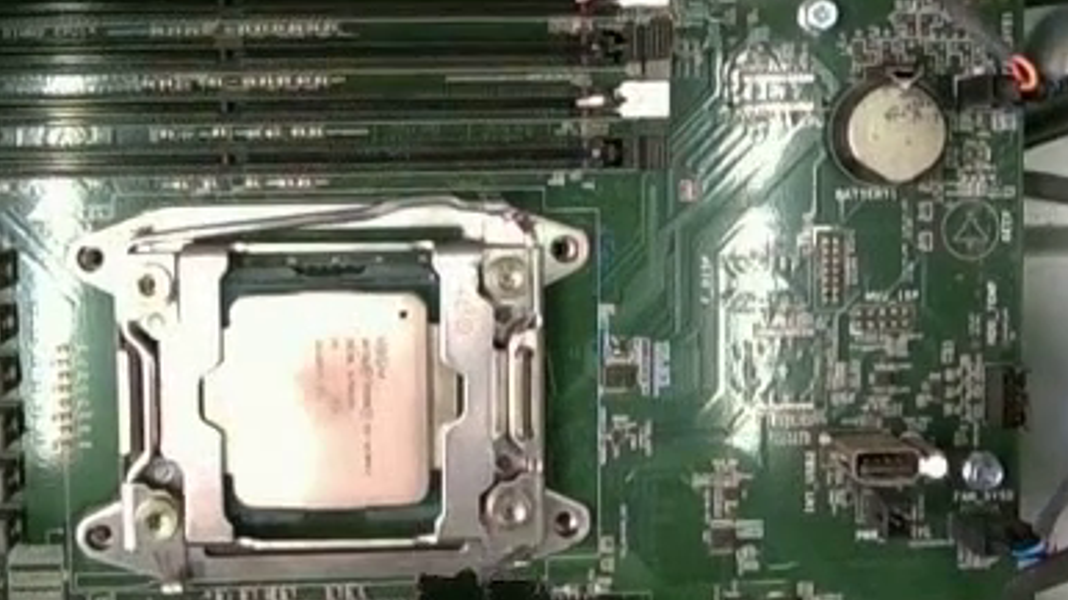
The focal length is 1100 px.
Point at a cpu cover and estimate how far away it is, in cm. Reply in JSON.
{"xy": [482, 369], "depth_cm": 21.4}
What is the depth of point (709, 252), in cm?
22.2
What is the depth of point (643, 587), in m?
0.225
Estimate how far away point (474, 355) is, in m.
0.213
